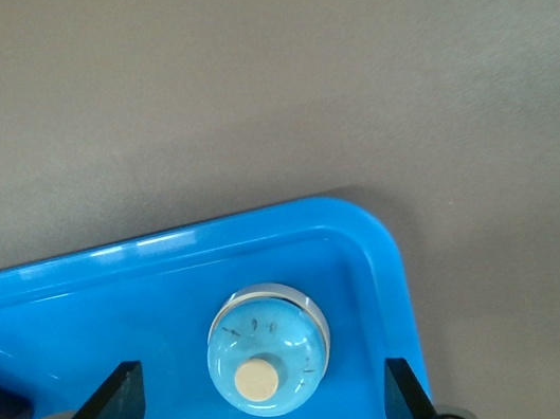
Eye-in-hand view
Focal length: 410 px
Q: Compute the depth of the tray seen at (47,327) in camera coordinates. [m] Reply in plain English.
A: That's 0.241 meters.
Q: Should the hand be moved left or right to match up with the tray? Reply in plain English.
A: Left, judging by the image.
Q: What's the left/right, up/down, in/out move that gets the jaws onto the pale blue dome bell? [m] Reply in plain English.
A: 0.002 meters right, 0.003 meters up and 0.024 meters forward, gripper frame.
